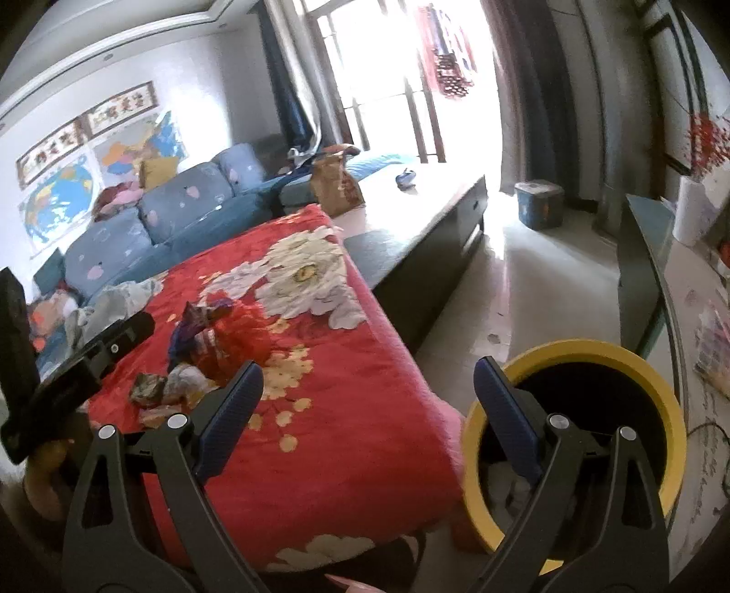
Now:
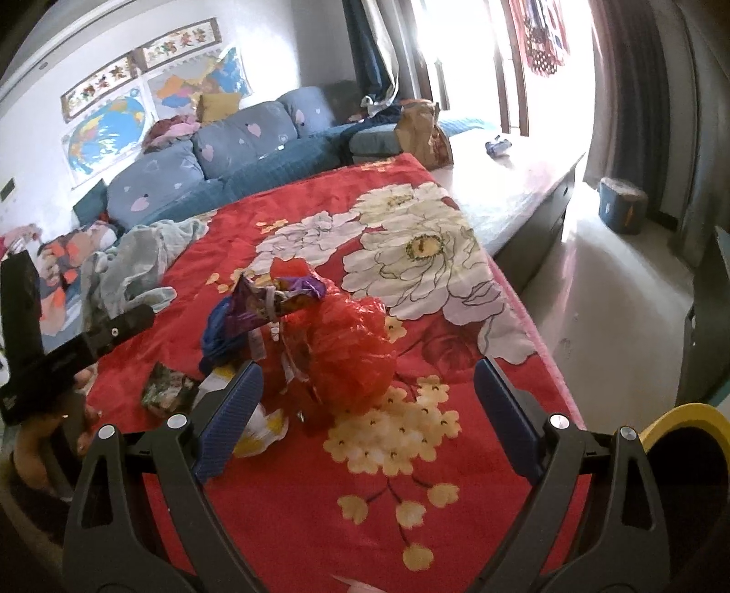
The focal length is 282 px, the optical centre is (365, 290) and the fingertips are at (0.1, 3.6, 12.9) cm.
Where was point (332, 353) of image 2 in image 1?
[234, 332]
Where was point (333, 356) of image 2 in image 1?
[235, 333]
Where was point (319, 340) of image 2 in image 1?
[229, 328]
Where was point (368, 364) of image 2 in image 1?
[252, 334]
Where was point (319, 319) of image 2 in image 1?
[229, 317]
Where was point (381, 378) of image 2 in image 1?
[261, 342]
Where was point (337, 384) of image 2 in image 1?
[240, 351]
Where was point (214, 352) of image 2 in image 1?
[175, 353]
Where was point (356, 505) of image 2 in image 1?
[255, 419]
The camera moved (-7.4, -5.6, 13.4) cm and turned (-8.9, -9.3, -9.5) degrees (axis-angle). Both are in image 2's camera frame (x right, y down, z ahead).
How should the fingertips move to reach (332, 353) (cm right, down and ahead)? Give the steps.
Match in image 1: (234, 332)
Lens distortion: small
Without the rotation = (234, 332) rotated by (8.9, 9.3, 9.5) degrees = (285, 270)
Shift in y = 270 − 353 = -83 px
Pixels from centre = 270 − 290 = -20 px
Depth = (focal length × move down − pixels from centre × move ahead) / shift = (282 × (-5.6) − (-20) × 13.4) / (-83) = (-1579.2 − (-268)) / (-83) = -1311.2 / (-83) = 15.8 cm
Right of the camera = (x − centre x) × depth / focal length = (332 − 365) × 15.8 / 282 = -1.8 cm
Down from the camera = (y − centre y) × depth / focal length = (353 − 290) × 15.8 / 282 = 3.5 cm
From the fingertips = (right, down, depth) − fingertips = (-1.8, 3.5, 15.8) − (0.1, 3.6, 12.9) = (-1.9, -0.1, 2.9) cm
Would the fingertips close on that exact spot? no
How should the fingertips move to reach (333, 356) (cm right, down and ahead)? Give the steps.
Match in image 1: (235, 333)
Lens distortion: small
Without the rotation = (235, 333) rotated by (8.9, 9.3, 9.5) degrees = (286, 271)
Shift in y = 271 − 356 = -85 px
Pixels from centre = 271 − 290 = -19 px
Depth = (focal length × move down − pixels from centre × move ahead) / shift = (282 × (-5.6) − (-19) × 13.4) / (-85) = (-1579.2 − (-254.6)) / (-85) = -1324.6 / (-85) = 15.6 cm
Right of the camera = (x − centre x) × depth / focal length = (333 − 365) × 15.6 / 282 = -1.8 cm
Down from the camera = (y − centre y) × depth / focal length = (356 − 290) × 15.6 / 282 = 3.7 cm
From the fingertips = (right, down, depth) − fingertips = (-1.8, 3.7, 15.6) − (0.1, 3.6, 12.9) = (-1.9, 0.1, 2.7) cm
Would the fingertips close on that exact spot? no
